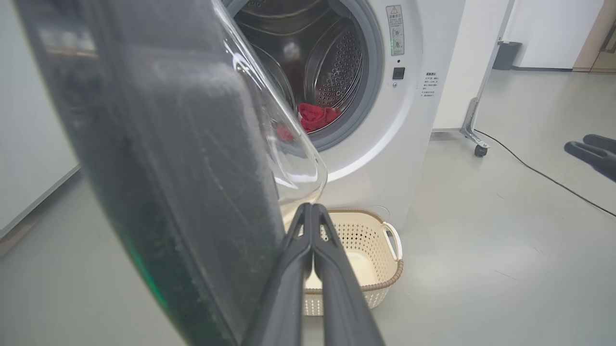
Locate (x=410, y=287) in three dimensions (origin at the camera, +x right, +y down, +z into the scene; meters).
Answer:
(0.281, 0.284, 0.638)

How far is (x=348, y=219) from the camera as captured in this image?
596mm

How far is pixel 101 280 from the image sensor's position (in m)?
0.495

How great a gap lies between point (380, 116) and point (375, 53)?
0.122 meters

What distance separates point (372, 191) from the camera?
59.9cm

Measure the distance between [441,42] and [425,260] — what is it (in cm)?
59.8

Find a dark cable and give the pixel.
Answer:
(543, 175)

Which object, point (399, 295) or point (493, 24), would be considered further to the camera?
point (493, 24)

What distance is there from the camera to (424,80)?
43.4cm

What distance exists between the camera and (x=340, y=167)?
0.553 meters

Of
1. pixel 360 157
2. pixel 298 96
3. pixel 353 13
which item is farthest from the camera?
pixel 298 96

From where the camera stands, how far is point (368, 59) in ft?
1.467

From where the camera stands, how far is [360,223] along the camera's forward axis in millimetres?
587

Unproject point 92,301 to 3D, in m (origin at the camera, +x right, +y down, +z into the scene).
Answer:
(-0.445, 0.243, 0.461)

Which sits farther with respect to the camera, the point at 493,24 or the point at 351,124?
the point at 493,24

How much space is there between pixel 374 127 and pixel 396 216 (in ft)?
0.956

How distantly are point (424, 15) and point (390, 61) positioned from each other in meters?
0.084

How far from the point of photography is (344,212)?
0.602m
